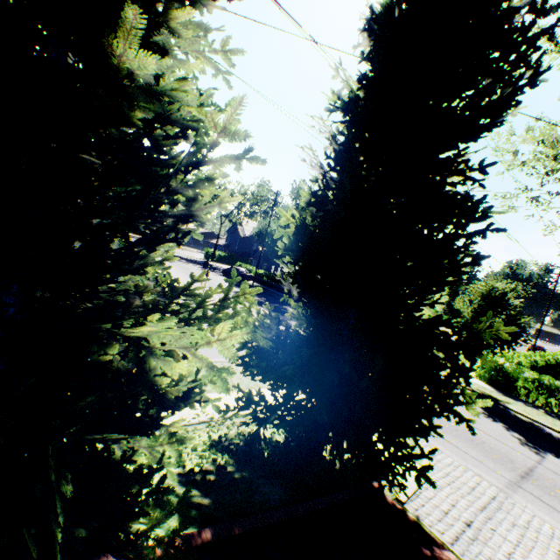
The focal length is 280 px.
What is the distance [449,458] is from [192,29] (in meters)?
10.9

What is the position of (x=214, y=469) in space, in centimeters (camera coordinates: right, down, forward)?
(-113, 329, 486)

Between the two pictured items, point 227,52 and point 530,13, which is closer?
point 227,52

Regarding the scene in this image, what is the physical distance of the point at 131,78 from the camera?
2465 mm

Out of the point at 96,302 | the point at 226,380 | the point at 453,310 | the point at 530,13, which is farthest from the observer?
the point at 453,310

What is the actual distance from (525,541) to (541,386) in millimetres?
13949

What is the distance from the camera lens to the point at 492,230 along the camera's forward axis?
4.21 metres

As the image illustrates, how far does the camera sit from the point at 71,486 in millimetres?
1251

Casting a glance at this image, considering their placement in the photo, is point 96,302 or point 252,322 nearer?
point 96,302

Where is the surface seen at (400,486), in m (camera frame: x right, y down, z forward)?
(1.86, 3.20, 4.33)

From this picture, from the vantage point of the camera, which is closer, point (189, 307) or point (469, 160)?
point (189, 307)

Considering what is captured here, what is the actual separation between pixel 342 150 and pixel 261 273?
3377cm

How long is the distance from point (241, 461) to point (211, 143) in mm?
5601

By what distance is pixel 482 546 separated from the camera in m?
5.36

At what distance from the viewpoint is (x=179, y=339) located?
259 cm

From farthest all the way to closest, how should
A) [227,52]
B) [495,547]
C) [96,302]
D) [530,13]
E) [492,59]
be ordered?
[495,547]
[492,59]
[530,13]
[96,302]
[227,52]

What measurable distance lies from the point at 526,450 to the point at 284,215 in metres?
12.0

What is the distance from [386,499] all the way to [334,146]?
7289 mm

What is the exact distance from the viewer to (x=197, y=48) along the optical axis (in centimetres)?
283

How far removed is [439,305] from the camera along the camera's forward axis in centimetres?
651

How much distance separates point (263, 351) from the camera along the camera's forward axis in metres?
5.65

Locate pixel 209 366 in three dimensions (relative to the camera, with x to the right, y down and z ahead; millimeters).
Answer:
(-632, 773, 2512)

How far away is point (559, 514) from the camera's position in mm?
6957
